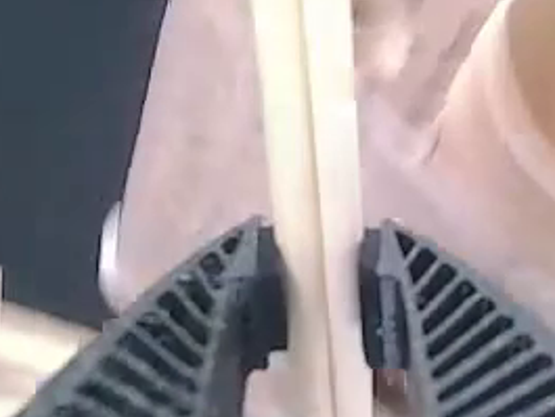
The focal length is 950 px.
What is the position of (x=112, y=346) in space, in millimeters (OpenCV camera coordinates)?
(-18, 15, 108)

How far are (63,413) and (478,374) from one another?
0.141ft

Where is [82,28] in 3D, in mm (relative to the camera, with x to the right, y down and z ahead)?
(-76, -71, 380)

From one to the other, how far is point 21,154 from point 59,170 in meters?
0.01

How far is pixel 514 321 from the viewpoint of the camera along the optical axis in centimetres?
10.8

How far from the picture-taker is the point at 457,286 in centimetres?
11.8

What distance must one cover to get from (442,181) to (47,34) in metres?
0.21

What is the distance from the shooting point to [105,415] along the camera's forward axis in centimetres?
9.8

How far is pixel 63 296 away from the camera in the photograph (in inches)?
12.67

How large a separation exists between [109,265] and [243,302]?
212 mm

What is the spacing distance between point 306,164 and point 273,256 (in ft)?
0.04

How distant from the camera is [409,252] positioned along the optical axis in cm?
13.1

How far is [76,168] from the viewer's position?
34.6 centimetres

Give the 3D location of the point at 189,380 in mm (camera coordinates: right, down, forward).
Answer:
(-9, 18, 104)

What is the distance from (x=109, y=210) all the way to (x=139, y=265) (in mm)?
40

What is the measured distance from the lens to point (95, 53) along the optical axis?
37.5 cm

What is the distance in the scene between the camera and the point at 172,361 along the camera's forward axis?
0.347 ft

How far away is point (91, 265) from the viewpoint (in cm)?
33.0
